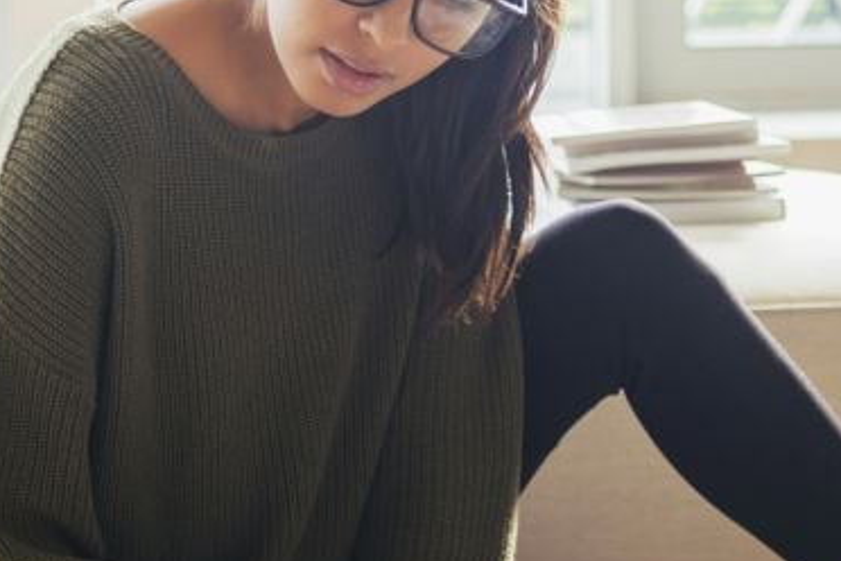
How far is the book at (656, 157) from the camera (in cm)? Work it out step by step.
Opposite edges: (554, 164), (790, 149)
Physical size: about 25.4 cm
Apparent size = sqrt((790 - 554)^2 + (164 - 149)^2) = 236 px
Focal length: about 1880 px
Depth = focal length * physical size / apparent size = 1880 * 25.4 / 236 = 202.3 cm
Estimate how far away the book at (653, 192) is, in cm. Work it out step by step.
Opposite edges: (557, 192), (779, 191)
Physical size: about 23.5 cm
Apparent size = sqrt((779 - 557)^2 + (192 - 191)^2) = 222 px
Depth = focal length * physical size / apparent size = 1880 * 23.5 / 222 = 199.0 cm
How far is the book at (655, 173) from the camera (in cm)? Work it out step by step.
Opposite edges: (559, 183), (780, 172)
Physical size: about 23.7 cm
Apparent size = sqrt((780 - 559)^2 + (183 - 172)^2) = 221 px
Depth = focal length * physical size / apparent size = 1880 * 23.7 / 221 = 201.6 cm
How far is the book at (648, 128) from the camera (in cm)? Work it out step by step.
Opposite edges: (540, 134), (756, 119)
Physical size: about 23.3 cm
Apparent size = sqrt((756 - 540)^2 + (134 - 119)^2) = 217 px
Depth = focal length * physical size / apparent size = 1880 * 23.3 / 217 = 201.9 cm
